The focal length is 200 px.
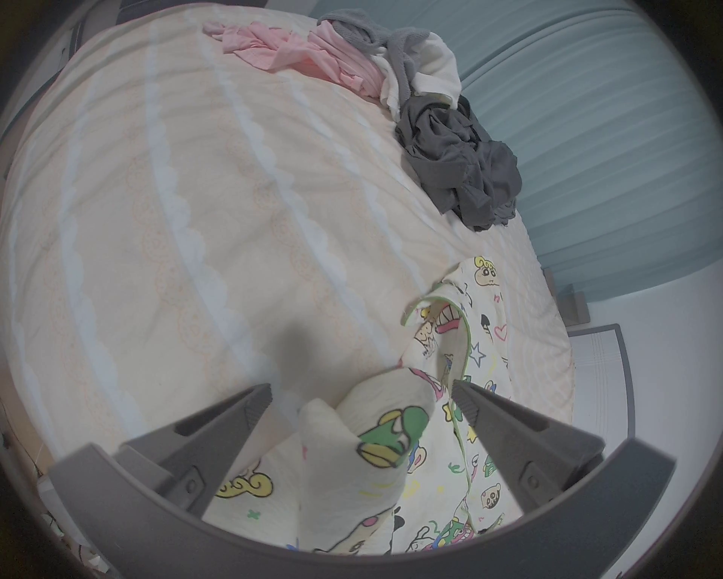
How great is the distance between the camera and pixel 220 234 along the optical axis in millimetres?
100

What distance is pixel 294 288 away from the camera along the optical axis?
120mm

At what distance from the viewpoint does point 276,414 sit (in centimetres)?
9.4

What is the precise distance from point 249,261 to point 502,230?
23.19 inches

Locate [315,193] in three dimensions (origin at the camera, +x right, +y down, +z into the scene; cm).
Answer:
(-3.5, -7.6, 14.3)

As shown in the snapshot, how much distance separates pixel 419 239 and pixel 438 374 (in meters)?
0.138

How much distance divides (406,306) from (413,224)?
0.093m

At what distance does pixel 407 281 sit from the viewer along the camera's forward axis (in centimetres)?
17.5

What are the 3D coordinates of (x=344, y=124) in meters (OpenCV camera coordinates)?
(-0.018, -0.189, 0.183)

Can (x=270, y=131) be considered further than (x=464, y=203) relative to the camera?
No

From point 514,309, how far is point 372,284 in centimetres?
37.0

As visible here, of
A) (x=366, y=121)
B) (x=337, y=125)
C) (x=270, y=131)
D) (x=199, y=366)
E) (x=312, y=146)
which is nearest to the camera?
(x=199, y=366)

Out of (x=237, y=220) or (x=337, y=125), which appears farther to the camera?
(x=337, y=125)

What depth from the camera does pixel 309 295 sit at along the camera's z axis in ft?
0.408

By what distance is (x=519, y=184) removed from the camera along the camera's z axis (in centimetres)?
33.5

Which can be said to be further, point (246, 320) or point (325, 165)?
point (325, 165)

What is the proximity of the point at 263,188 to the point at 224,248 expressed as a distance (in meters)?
0.053

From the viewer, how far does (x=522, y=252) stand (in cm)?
56.1

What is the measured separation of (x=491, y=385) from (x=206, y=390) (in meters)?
0.272

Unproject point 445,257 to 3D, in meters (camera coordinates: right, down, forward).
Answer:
(0.102, -0.038, 0.220)

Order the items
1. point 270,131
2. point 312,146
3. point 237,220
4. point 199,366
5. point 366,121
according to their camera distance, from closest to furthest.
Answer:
point 199,366 < point 237,220 < point 270,131 < point 312,146 < point 366,121

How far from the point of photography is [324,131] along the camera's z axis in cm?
16.3

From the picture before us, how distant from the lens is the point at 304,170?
5.57 inches
